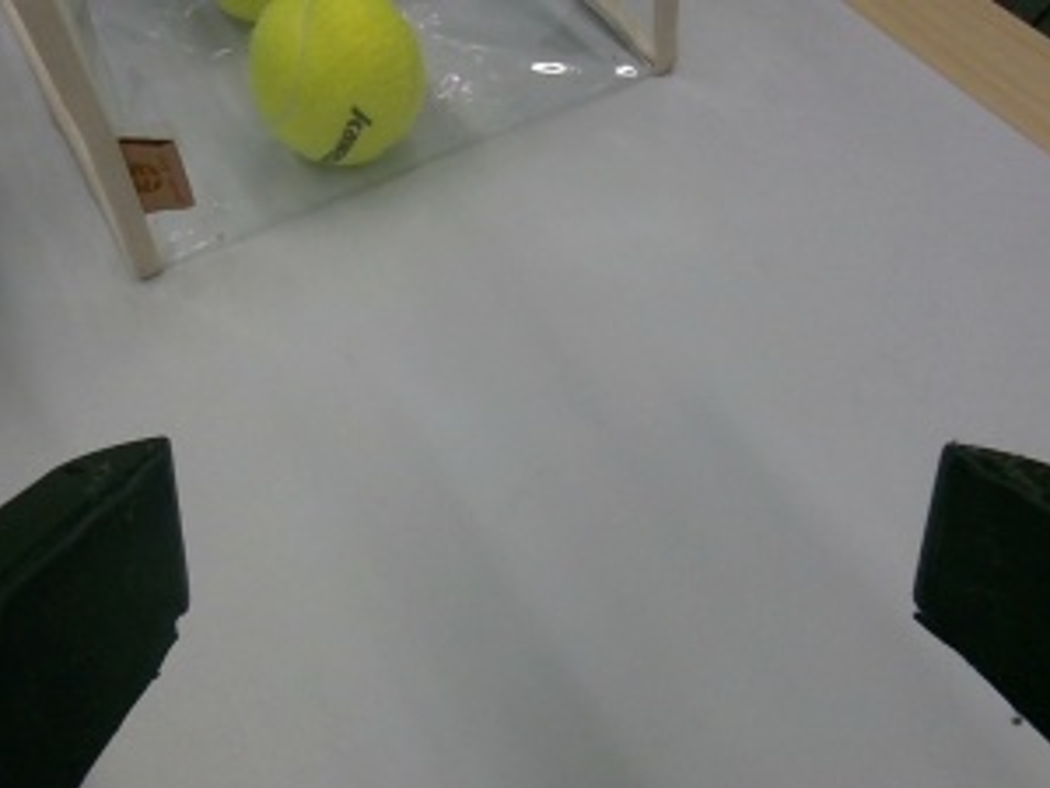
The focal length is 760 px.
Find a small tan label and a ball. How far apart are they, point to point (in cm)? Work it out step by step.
Small tan label: at (159, 173), depth ≈ 25.5 cm
Ball: at (337, 71), depth ≈ 26.6 cm
Gap in the image plane ≈ 7.0 cm
Depth gap = 26.6 − 25.5 = 1.1 cm
Total distance = √(gap in the image plane² + depth gap²) = √(7.0² + 1.1²) = 7.1 cm
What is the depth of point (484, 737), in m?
0.208
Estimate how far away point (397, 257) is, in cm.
29.1
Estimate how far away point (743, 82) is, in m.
0.339
